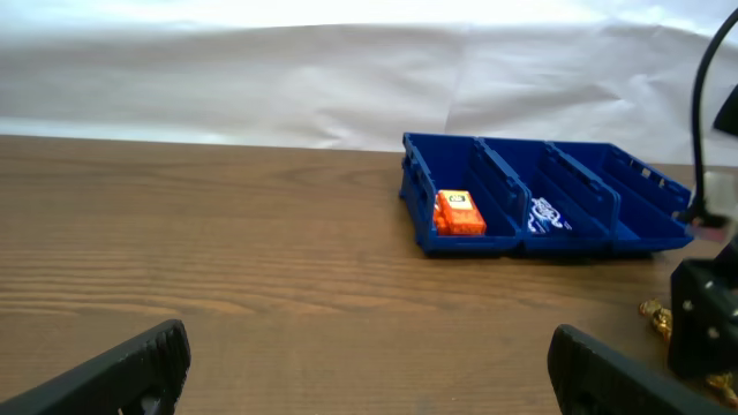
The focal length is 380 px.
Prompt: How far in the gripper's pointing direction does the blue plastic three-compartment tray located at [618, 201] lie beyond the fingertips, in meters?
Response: 0.293 m

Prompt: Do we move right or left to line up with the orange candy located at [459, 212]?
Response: right

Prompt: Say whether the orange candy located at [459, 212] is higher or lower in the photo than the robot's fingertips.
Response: higher

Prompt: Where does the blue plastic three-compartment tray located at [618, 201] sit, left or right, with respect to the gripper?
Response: right

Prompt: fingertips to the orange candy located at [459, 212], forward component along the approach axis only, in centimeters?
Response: 28.3 cm

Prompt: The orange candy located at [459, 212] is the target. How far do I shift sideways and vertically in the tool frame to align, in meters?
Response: right: 0.085 m, then down: 0.105 m

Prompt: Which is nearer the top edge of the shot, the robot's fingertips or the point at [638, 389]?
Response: the robot's fingertips

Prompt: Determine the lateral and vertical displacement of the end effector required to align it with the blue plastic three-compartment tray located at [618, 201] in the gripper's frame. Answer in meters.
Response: right: 0.248 m, then down: 0.091 m

